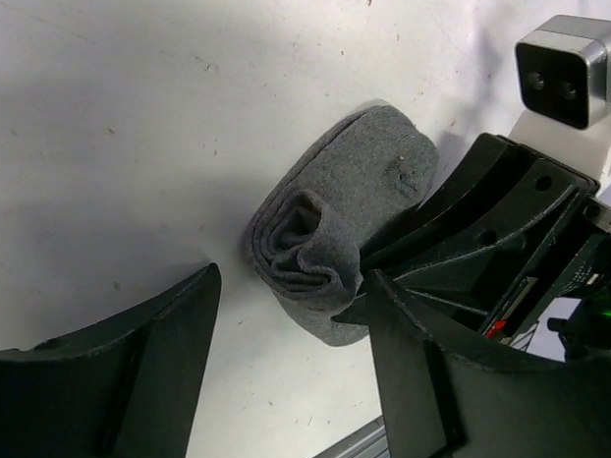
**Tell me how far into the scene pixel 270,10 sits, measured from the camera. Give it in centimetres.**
12.7 centimetres

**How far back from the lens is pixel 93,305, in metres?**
0.125 metres

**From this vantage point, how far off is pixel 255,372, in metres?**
0.197 metres

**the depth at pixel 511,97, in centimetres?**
27.0 centimetres

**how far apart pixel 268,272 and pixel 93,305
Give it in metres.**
0.062 metres

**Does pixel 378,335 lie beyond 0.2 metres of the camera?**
Nope

